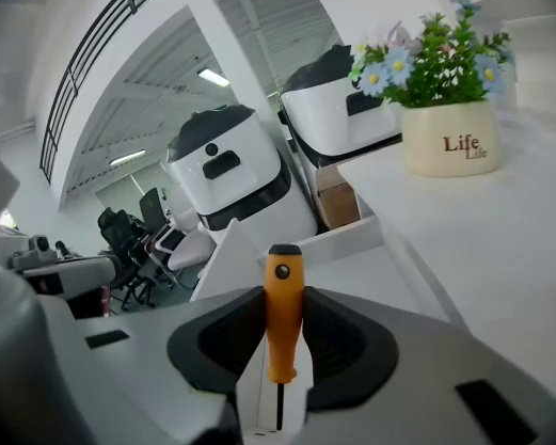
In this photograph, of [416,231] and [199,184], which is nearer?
[416,231]

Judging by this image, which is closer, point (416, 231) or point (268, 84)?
point (416, 231)

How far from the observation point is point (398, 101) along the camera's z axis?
11.9 centimetres

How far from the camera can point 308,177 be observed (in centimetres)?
87.0

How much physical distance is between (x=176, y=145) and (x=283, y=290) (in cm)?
79.2

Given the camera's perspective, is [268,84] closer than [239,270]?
No

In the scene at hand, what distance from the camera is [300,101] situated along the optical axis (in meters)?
0.55

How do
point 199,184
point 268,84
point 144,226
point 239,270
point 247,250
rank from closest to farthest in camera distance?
point 239,270 → point 247,250 → point 199,184 → point 144,226 → point 268,84

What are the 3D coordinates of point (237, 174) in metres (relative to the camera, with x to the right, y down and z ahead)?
(-0.183, -0.213, 0.690)

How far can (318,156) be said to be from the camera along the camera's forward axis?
650 mm

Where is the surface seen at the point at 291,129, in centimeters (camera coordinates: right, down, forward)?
(7.0, -49.2, 77.1)

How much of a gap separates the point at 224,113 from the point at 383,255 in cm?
76.4

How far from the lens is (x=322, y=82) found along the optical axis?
457 millimetres

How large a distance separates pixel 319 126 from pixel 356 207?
1.217 ft

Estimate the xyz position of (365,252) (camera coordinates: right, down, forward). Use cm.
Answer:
(19.7, 7.0, 33.4)

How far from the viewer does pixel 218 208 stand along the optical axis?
738 millimetres

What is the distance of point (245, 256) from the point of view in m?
0.35

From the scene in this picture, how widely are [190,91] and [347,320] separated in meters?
4.20

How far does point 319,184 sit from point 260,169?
34.7 centimetres

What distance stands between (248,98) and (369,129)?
41.37 inches

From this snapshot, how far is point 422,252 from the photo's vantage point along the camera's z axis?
0.297 feet

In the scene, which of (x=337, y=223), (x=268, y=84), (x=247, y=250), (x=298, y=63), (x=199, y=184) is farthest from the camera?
(x=268, y=84)

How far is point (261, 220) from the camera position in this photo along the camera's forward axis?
0.79m
